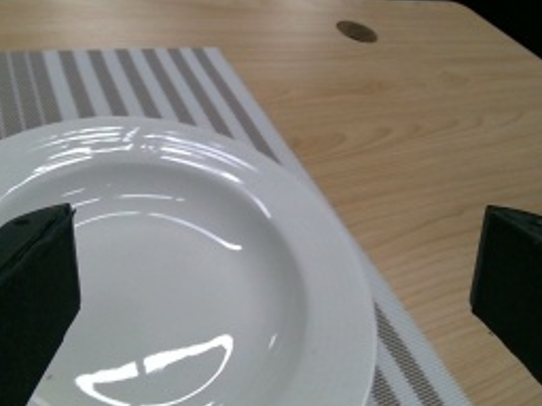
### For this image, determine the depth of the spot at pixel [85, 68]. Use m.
0.343 m

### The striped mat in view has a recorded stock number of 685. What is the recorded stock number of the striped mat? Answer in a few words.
Stock number 685

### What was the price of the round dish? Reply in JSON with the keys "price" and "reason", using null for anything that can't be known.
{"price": null, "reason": "The photo doesn't show what it cost."}

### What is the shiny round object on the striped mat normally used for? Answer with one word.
Eating

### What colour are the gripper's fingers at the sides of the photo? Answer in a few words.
Black

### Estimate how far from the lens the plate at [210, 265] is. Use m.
0.244 m

